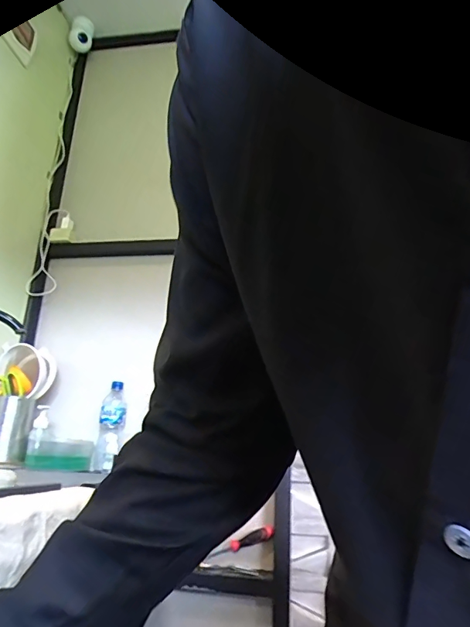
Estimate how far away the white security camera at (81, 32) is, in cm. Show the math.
Edge pixels: (81, 15), (81, 54)
Actual size ~ 12.8 cm
Size in pixels = 54 - 15 = 39 px
Focal length ~ 440 px
Depth = focal length * actual size / size in pixels = 440 * 12.8 / 39 = 144.4 cm
